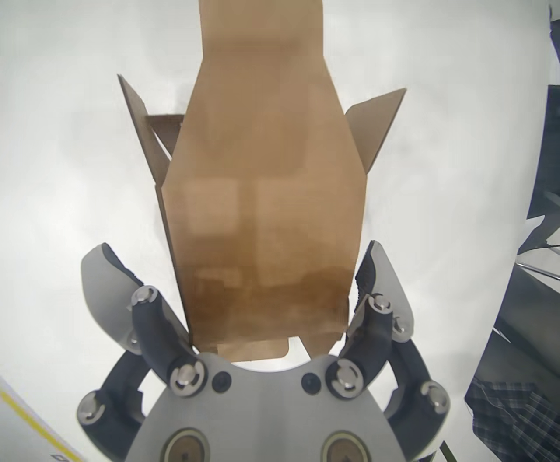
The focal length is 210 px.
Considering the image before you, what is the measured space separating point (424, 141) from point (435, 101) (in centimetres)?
2.9

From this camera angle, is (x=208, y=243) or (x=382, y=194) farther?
(x=382, y=194)

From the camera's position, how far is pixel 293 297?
0.095 metres

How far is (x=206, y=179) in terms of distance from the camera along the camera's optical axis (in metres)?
0.076

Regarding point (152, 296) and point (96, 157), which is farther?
point (96, 157)

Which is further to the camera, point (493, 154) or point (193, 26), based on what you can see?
point (493, 154)

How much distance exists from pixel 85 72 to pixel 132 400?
17.9cm

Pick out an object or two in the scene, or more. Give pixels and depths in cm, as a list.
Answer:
- carton (262, 196): 8.0 cm

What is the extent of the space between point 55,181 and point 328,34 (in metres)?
0.210

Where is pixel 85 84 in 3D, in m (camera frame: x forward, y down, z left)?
(0.121, -0.095, 0.114)

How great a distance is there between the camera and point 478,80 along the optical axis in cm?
14.6

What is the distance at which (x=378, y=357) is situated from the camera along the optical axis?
0.210 ft

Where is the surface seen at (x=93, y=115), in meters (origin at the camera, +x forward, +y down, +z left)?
(0.127, -0.077, 0.112)

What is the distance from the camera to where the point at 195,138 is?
2.80 inches

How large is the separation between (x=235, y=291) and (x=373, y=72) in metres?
0.169

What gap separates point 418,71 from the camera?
140 mm

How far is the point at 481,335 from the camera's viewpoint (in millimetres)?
252

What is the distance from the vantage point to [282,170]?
7.7 cm
